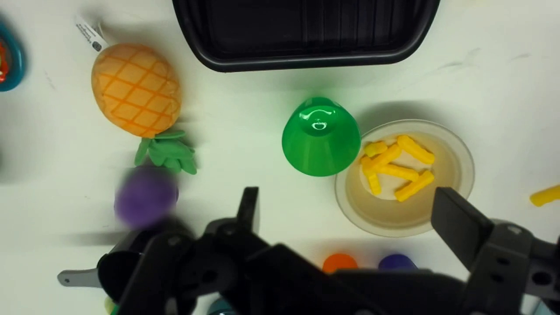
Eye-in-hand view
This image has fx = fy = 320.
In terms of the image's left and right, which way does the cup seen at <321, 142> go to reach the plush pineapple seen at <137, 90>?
left
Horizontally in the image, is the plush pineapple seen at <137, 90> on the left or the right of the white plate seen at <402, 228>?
left
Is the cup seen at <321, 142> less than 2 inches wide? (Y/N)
N
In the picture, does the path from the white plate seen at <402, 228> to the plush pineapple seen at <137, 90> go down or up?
up
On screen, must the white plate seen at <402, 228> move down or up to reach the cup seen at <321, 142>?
up
